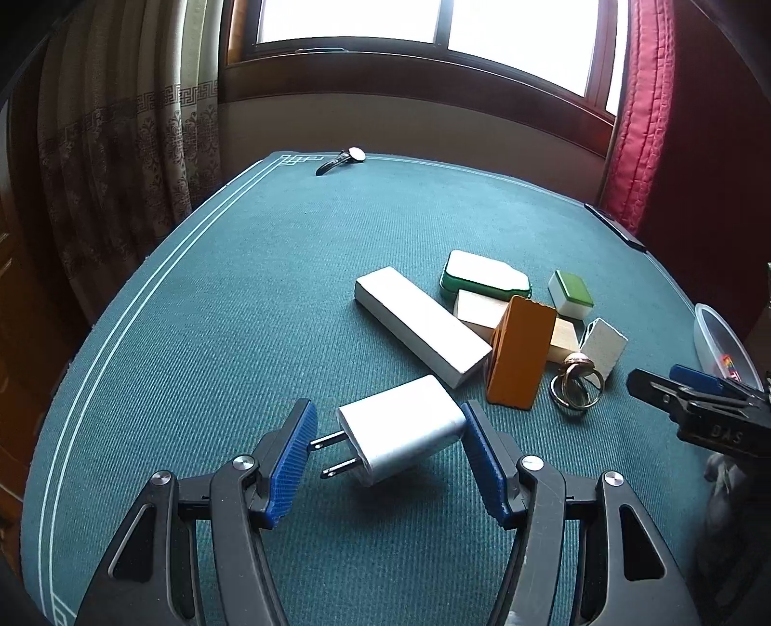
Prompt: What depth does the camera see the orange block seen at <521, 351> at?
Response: 15.2 cm

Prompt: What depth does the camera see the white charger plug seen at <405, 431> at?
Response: 10.2 cm

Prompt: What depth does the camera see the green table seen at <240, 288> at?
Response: 19.7 cm

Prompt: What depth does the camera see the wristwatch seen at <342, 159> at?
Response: 40.3 cm

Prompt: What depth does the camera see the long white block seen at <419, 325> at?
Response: 16.7 cm

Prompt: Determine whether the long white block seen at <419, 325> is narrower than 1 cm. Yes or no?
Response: no

